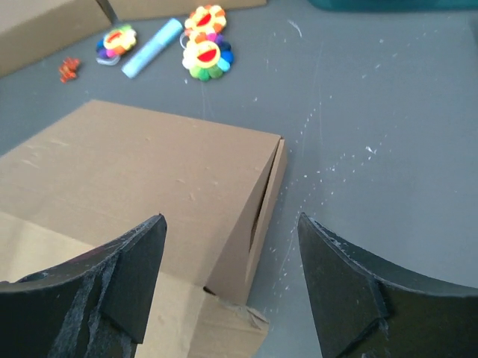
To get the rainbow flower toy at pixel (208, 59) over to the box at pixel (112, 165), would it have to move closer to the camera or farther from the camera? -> closer
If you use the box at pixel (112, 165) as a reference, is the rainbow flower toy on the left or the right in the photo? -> right
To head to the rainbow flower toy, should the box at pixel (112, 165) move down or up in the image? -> up
